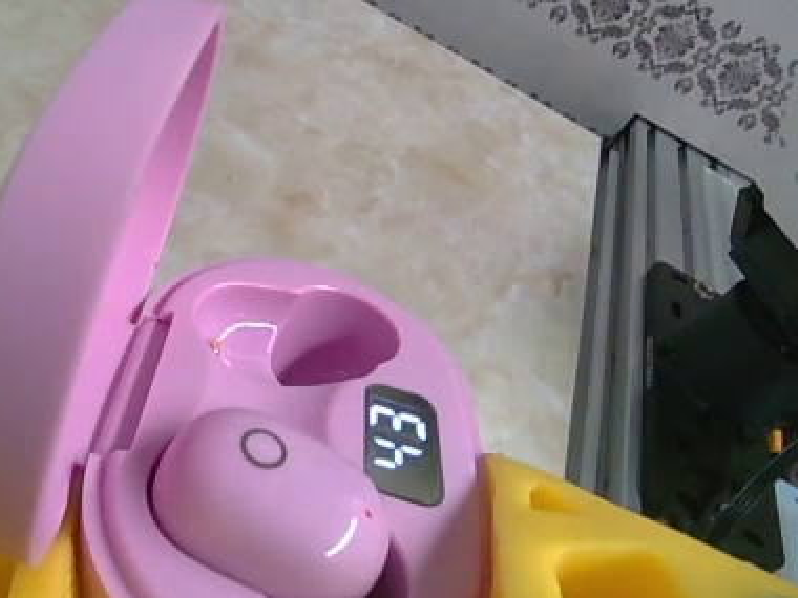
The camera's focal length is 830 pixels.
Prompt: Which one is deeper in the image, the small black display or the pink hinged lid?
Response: The small black display, it's more distant.

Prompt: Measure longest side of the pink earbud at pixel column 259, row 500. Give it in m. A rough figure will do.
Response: Best guess, 0.02 m.

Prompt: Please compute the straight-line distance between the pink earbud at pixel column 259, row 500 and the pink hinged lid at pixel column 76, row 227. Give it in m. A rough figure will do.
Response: Estimated: 0.03 m.

